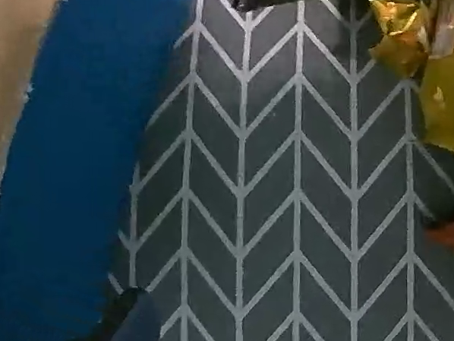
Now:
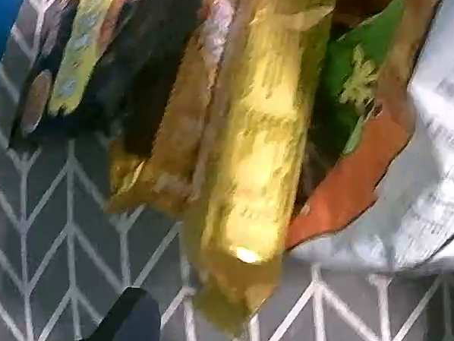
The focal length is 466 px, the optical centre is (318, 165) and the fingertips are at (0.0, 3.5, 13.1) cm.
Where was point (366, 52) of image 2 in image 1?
out of view
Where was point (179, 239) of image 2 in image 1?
[405, 94]
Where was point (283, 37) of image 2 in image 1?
out of view
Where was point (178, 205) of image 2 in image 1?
[419, 60]
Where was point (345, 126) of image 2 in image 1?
out of view
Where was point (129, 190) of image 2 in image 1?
[398, 35]
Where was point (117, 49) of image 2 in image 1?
out of view
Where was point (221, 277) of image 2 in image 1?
out of view
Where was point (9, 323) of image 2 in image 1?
[215, 166]
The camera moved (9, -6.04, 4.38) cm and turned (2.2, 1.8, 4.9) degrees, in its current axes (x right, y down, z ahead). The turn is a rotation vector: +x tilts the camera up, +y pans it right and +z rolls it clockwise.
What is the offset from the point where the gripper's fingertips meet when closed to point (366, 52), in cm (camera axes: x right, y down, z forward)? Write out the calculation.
Same point in image 1: out of view, so can't triangulate
Depth by eye ≈ 15.5 cm
Right of the camera = (x − centre x) × depth / focal length = (366 − 318) × 15.5 / 466 = 1.6 cm
Down from the camera = (y − centre y) × depth / focal length = (52 − 165) × 15.5 / 466 = -3.8 cm
Offset = (right, down, depth) − fingertips = (1.6, -3.8, 15.5) − (0.0, 3.5, 13.1) = (1.6, -7.3, 2.4) cm
Between the fingers? no
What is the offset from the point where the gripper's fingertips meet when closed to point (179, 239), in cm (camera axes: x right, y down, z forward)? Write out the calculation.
Same point in image 1: (405, 94)
Lens distortion: small
Corrected for the turn = (405, 94) rotated by (-2.2, -1.8, -4.9) degrees = (384, 106)
Disparity in x = 384 − 179 = 205 px
Pixels from centre = 384 − 318 = 66 px
Depth = (focal length × move right − pixels from centre × move ahead) / disparity = (466 × 9 − 66 × 4.38) / 205 = (4194 − 289.08) / 205 = 3904.92 / 205 = 19.0 cm
Right of the camera ≈ -5.9 cm
Down from the camera ≈ 3.1 cm
Offset = (right, down, depth) − fingertips = (-5.9, 3.1, 19.0) − (0.0, 3.5, 13.1) = (-5.9, -0.4, 5.9) cm
Between the fingers? no
